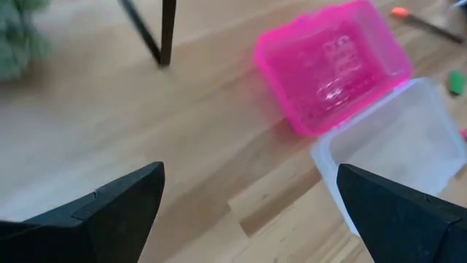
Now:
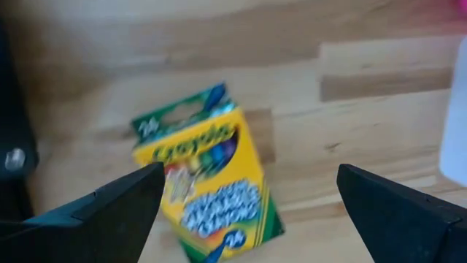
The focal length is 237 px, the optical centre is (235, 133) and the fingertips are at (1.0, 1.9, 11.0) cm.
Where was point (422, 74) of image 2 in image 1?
[301, 180]
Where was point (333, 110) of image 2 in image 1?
[260, 237]
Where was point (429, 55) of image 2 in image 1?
[297, 167]
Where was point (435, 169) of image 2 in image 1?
[350, 234]
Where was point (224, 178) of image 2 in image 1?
out of view
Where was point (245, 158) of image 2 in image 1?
out of view
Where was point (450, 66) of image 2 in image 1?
[314, 165]
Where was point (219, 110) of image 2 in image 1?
out of view
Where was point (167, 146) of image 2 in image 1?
out of view
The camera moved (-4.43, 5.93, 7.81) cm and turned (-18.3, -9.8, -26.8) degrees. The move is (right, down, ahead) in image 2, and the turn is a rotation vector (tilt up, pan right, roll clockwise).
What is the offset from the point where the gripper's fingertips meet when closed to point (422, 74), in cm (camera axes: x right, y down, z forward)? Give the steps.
Match in image 1: (301, 180)
Lens distortion: small
Without the rotation = (301, 180) rotated by (18.3, 9.8, 26.8) degrees = (331, 142)
Parallax in x = 331 - 422 = -91 px
Pixels from centre = 331 - 235 = 96 px
Depth = (focal length × move right - pixels from centre × move ahead) / parallax = (237 × (-4.43) - 96 × 7.81) / (-91) = (-1049.91 - 749.76) / (-91) = -1799.67 / (-91) = 19.8 cm
Right of the camera ≈ 15.9 cm
Down from the camera ≈ -5.0 cm
Offset = (right, down, depth) - fingertips = (15.9, -5.0, 19.8) - (1.0, 1.9, 11.0) = (14.9, -6.9, 8.8) cm
Between the fingers? no
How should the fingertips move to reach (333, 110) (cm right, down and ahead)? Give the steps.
Match in image 1: (260, 237)
Lens distortion: small
Without the rotation = (260, 237) rotated by (18.3, 9.8, 26.8) degrees = (267, 168)
Parallax in x = 267 - 333 = -66 px
Pixels from centre = 267 - 235 = 32 px
Depth = (focal length × move right - pixels from centre × move ahead) / parallax = (237 × (-4.43) - 32 × 7.81) / (-66) = (-1049.91 - 249.92) / (-66) = -1299.83 / (-66) = 19.7 cm
Right of the camera = (x - centre x) × depth / focal length = (333 - 235) × 19.7 / 237 = 8.1 cm
Down from the camera = (y - centre y) × depth / focal length = (110 - 133) × 19.7 / 237 = -1.9 cm
Offset = (right, down, depth) - fingertips = (8.1, -1.9, 19.7) - (1.0, 1.9, 11.0) = (7.1, -3.8, 8.7) cm
Between the fingers? no
